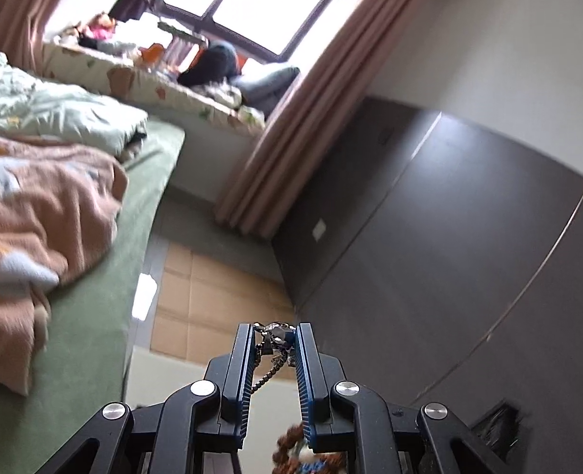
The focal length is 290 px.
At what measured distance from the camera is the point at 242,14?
203.2 cm

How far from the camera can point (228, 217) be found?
1.75 m

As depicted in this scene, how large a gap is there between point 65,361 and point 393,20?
6.860 feet

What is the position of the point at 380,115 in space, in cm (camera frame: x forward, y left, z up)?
(148.3, -49.8, 67.9)

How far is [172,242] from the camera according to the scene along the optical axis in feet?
4.53

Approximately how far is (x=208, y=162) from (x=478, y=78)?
153.6 cm

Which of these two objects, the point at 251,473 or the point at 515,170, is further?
the point at 515,170

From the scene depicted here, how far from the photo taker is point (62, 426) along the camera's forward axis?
180 millimetres

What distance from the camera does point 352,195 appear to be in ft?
4.75

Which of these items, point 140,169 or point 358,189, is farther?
point 358,189

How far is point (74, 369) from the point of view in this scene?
244mm

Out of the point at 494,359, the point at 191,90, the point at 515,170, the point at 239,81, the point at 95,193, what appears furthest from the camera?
the point at 239,81

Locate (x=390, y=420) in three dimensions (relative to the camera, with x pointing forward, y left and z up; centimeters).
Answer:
(6.7, -2.9, -5.1)

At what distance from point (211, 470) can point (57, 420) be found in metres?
0.18

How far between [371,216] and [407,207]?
0.656ft

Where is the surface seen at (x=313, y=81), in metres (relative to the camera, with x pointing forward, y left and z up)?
(1.447, -0.131, 0.853)

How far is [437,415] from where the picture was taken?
0.208ft

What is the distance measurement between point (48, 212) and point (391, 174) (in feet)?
4.14

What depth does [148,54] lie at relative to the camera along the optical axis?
4.390 ft

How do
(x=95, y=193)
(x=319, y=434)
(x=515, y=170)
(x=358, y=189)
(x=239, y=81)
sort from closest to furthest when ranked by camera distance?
(x=319, y=434), (x=95, y=193), (x=515, y=170), (x=358, y=189), (x=239, y=81)

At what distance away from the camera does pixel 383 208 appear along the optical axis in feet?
4.01

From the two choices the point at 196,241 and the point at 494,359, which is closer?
the point at 494,359

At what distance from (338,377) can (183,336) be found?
992 mm
